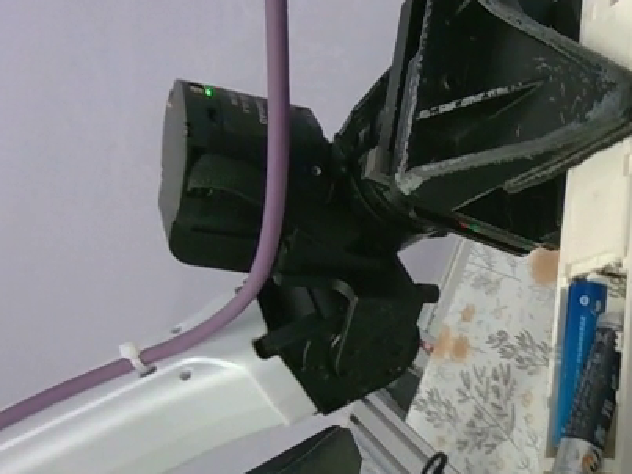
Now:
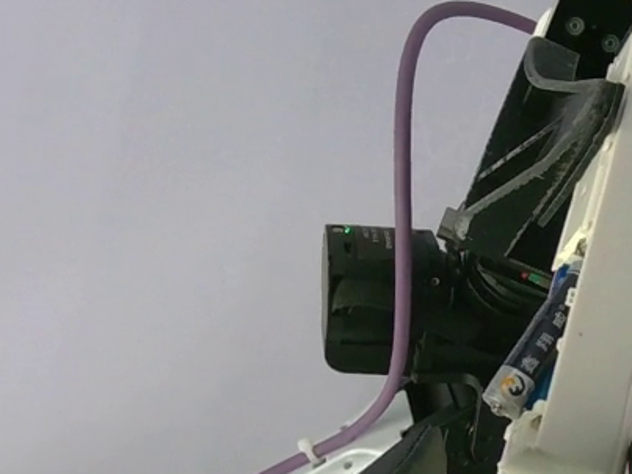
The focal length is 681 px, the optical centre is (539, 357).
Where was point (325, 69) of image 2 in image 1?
out of view
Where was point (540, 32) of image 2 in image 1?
out of view
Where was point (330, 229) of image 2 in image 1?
moved
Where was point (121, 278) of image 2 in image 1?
out of view
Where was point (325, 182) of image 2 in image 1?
[109, 32]
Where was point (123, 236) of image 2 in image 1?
out of view
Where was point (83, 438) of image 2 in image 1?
out of view
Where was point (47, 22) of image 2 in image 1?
out of view
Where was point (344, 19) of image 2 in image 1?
out of view
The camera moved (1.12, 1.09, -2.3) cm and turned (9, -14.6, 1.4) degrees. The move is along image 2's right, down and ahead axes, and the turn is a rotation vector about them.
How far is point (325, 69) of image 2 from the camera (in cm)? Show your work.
Same point in image 1: out of view, so can't triangulate
Estimated depth ≈ 64.7 cm
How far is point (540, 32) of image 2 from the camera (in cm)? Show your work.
Same point in image 1: out of view, so can't triangulate
Estimated depth ≈ 30.9 cm
